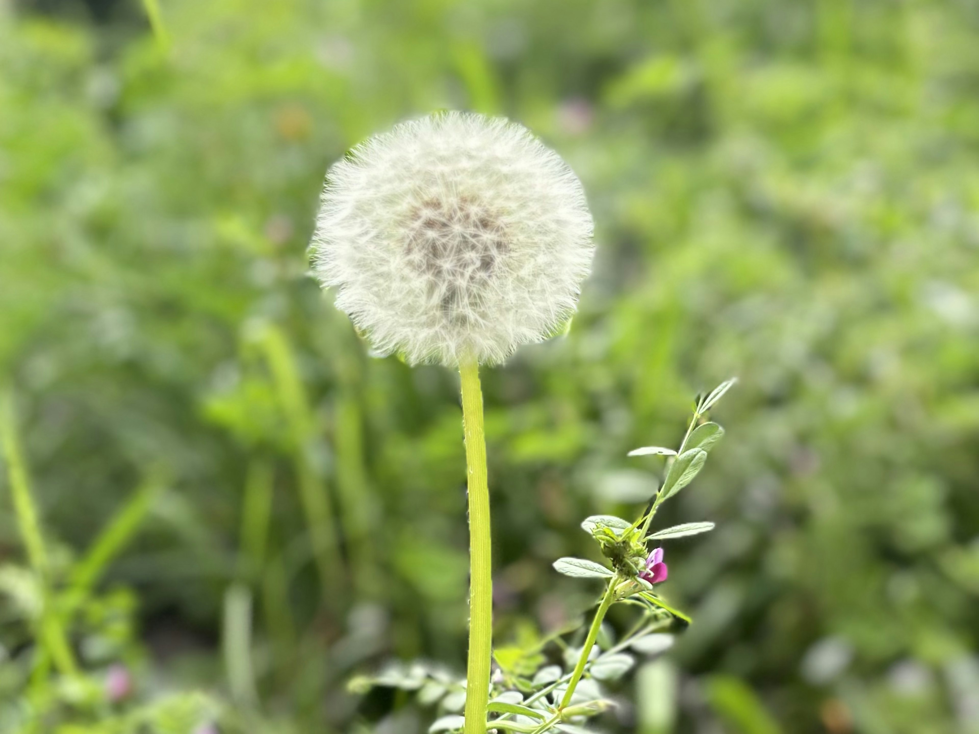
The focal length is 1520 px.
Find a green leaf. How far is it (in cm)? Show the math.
Location: (682, 530)
Edges: (649, 536), (713, 525)
Apparent span = sqrt((713 - 649)^2 + (536 - 525)^2) = 65 px
Actual span: about 1.1 cm
Distance from the camera = focal length * actual span / apparent span = 1520 * 1.1 / 65 = 25.7 cm
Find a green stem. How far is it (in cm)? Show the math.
Location: (590, 641)
Edges: (563, 708), (617, 576)
Apparent span = sqrt((617 - 563)^2 + (708 - 576)^2) = 143 px
Actual span: about 2.3 cm
Distance from the camera = focal length * actual span / apparent span = 1520 * 2.3 / 143 = 24.4 cm
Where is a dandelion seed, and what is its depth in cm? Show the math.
Location: (453, 240)
Edges: (314, 234), (592, 246)
Apparent span = sqrt((592 - 314)^2 + (246 - 234)^2) = 278 px
Actual span: about 4.6 cm
Distance from the camera = focal length * actual span / apparent span = 1520 * 4.6 / 278 = 25.2 cm
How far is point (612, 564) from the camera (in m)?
0.25
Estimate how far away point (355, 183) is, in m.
0.26
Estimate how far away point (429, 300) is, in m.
0.25
